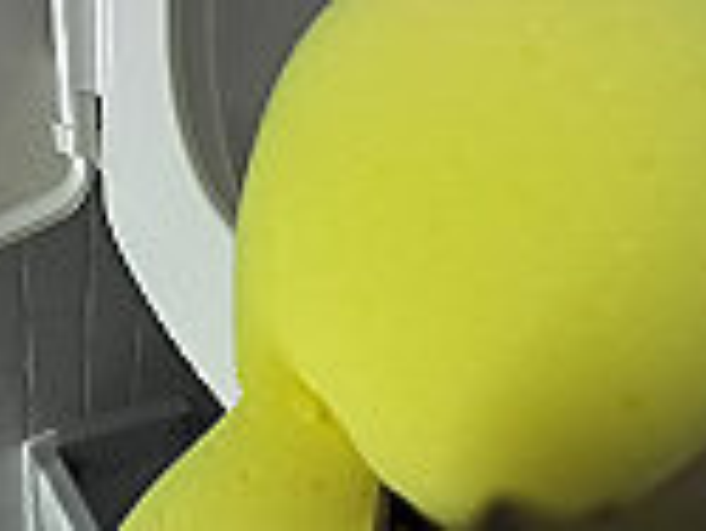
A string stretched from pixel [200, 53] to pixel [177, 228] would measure 9 cm.
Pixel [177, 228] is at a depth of 27 cm.
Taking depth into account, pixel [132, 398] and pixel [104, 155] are 68 cm apart.
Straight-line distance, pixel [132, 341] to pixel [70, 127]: 58 cm.
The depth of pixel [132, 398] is 86 cm.
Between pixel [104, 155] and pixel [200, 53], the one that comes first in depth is pixel [200, 53].
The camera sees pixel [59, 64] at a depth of 28 cm.
